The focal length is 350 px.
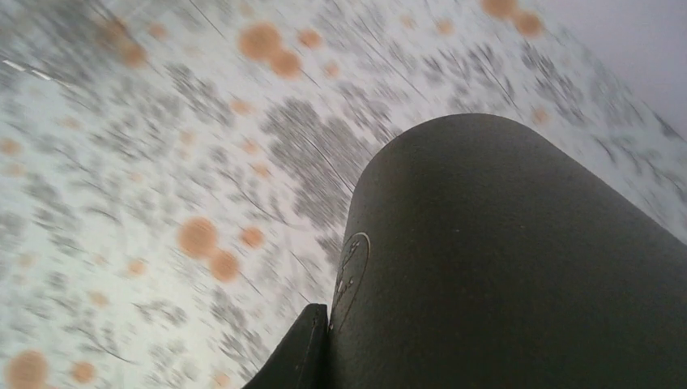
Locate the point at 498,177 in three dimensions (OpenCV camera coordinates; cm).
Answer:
(3.6, -0.5, 8.2)

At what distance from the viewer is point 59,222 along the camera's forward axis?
0.355 metres

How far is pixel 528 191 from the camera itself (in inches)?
2.98

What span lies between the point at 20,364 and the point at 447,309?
451 millimetres

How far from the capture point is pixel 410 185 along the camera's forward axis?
9.2 centimetres

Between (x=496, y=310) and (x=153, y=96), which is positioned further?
(x=153, y=96)

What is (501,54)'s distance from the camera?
1.202ft

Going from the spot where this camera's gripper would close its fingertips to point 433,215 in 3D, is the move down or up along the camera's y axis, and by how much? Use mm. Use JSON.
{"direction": "up", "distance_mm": 30}

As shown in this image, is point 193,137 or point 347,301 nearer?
point 347,301

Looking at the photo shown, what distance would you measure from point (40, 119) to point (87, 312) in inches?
8.51

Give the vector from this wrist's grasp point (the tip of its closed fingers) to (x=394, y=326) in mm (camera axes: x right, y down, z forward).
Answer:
(7, -11, -34)

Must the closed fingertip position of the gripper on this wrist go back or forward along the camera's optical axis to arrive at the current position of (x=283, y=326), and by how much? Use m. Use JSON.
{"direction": "forward", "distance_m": 0.233}

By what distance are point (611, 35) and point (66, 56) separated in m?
0.576

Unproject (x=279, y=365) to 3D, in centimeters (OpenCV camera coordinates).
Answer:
(-1.2, 3.0, 6.3)

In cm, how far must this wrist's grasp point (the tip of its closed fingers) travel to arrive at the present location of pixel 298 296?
24.9

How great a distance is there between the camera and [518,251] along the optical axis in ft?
0.205

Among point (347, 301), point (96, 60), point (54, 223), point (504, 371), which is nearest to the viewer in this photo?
point (504, 371)

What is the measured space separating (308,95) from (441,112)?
0.461 feet

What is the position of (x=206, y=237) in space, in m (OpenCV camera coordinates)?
(-0.139, 0.039, 0.346)

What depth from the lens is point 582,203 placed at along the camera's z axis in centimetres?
7.1

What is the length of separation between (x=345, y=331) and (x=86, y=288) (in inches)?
14.96

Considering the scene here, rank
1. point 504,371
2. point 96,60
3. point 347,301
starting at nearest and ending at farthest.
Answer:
point 504,371 → point 347,301 → point 96,60

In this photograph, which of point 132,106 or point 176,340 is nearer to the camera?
point 176,340

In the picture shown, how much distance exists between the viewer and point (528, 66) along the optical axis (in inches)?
14.29

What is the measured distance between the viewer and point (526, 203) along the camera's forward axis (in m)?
0.073

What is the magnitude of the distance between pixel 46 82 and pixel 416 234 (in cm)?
48.4

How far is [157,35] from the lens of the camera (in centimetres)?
38.7
